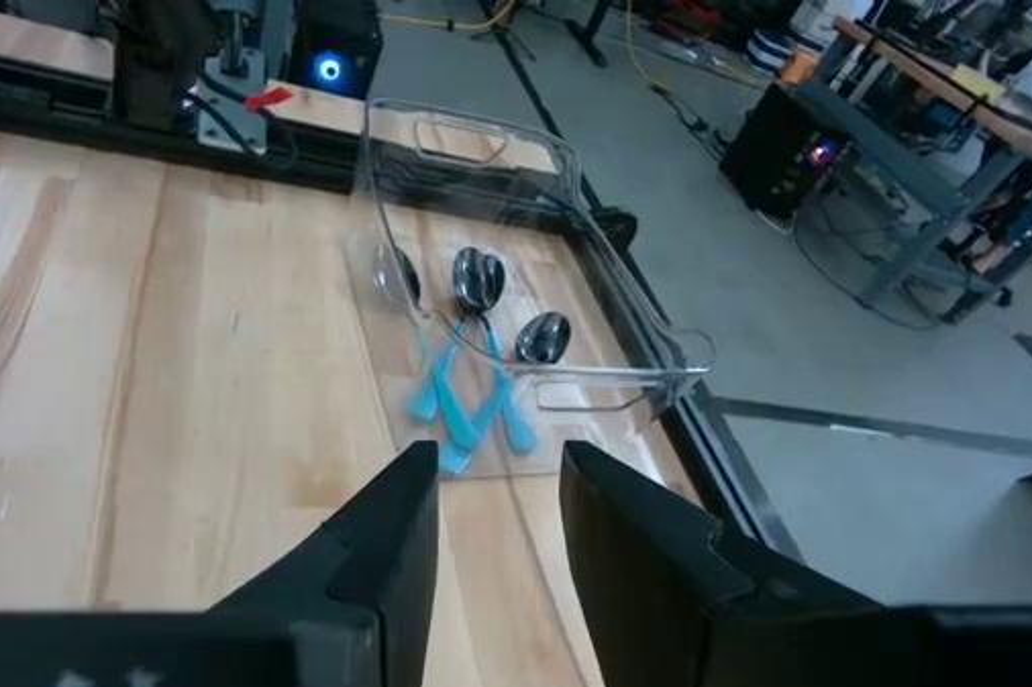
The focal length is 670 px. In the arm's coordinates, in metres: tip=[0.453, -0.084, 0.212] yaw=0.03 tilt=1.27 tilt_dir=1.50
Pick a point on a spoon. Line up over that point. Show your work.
Spoon: at (543, 339)
Spot straight below the gripper: below the picture
Error right in the picture ≈ 0.114 m
Error up in the picture ≈ 0.305 m
Picture right, in the arm's axes = (cos(yaw), sin(yaw)) = (cos(0.03), sin(0.03)) = (1.000, 0.030)
Picture up, in the arm's axes = (-sin(yaw), cos(yaw)) = (-0.030, 1.000)
Move = error right · picture right + error up · picture up = 0.114 · (1.000, 0.030) + 0.305 · (-0.030, 1.000) = (0.105, 0.308) m
New position = tip + move = (0.453, -0.084) + (0.105, 0.308) = (0.558, 0.224) m
Length of the move = √(0.105² + 0.308²) = 0.325 m
Lined up before the move (within 0.02 m)? 0.325 ≥ 0.02, so no
